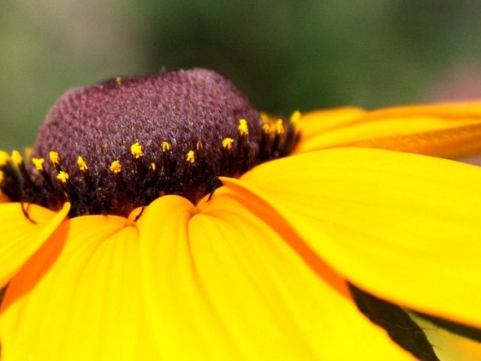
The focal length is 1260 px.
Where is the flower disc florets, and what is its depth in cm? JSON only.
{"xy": [141, 143], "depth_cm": 7.9}
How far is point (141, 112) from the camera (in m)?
0.081
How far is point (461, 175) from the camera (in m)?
0.066
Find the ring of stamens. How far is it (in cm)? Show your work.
Pixel: (145, 173)
Opposite edges: (2, 191), (297, 144)
Span in pixels = sqrt((297 - 2)^2 + (191 - 144)^2) = 299 px
Actual span: about 1.9 cm
Distance from the camera = focal length * actual span / span in pixels = 1260 * 1.9 / 299 = 8.0 cm
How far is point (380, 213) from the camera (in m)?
0.065
